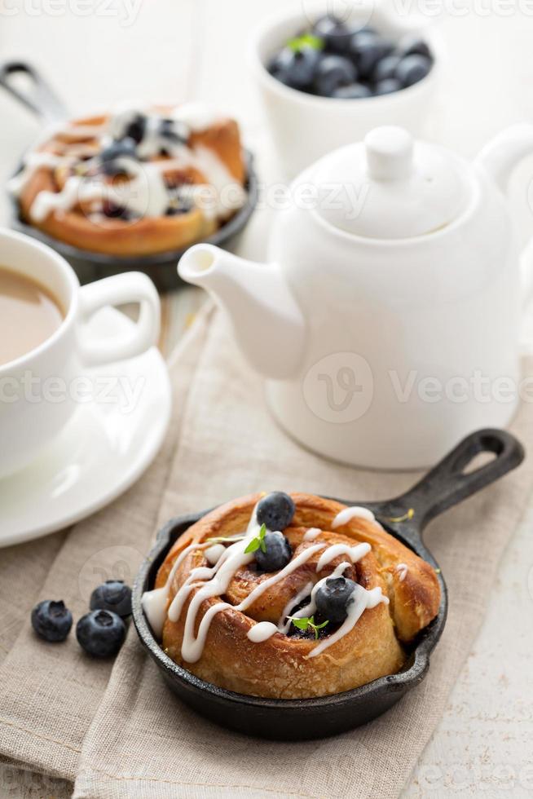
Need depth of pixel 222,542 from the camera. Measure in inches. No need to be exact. ~21 in
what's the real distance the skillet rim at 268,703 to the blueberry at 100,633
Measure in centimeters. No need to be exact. ~8 cm
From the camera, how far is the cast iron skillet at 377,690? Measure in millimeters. ~500 mm
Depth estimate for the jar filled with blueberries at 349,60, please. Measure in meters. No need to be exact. ~0.76 m
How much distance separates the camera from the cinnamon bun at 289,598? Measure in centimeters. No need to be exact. ~51 cm
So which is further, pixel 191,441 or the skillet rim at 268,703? pixel 191,441
